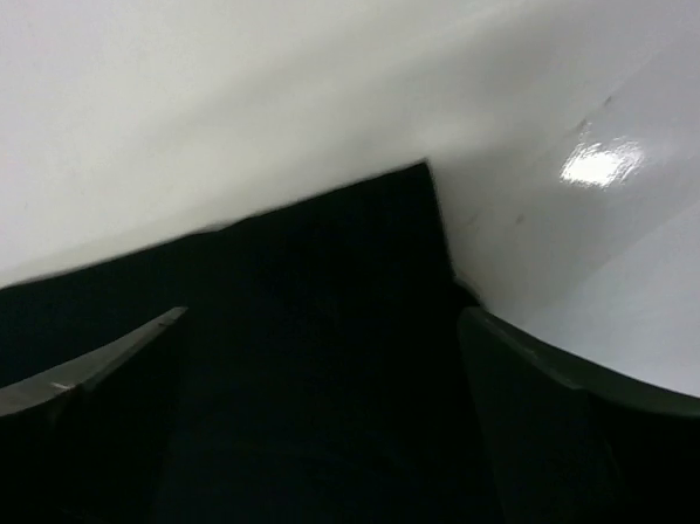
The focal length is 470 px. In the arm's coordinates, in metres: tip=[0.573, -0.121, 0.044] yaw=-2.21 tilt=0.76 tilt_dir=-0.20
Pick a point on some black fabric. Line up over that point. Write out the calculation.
Black fabric: pixel (310, 401)
Going straight down, the gripper lands at: (373, 283)
Gap right in the picture ≈ -0.029 m
Gap up in the picture ≈ -0.059 m
Picture right, in the arm's axes = (cos(yaw), sin(yaw)) = (cos(-2.21), sin(-2.21)) = (-0.597, -0.803)
Picture up, in the arm's axes = (-sin(yaw), cos(yaw)) = (0.803, -0.597)
Move = gap right × picture right + gap up × picture up = -0.029 × (-0.597, -0.803) + (-0.059) × (0.803, -0.597) = (-0.030, 0.059) m
New position = tip + move = (0.573, -0.121) + (-0.030, 0.059) = (0.543, -0.062) m
Distance to move = √((-0.030)² + 0.059²) = 0.066 m
Lined up before moving (within 0.02 m)? 0.066 ≥ 0.02, so no
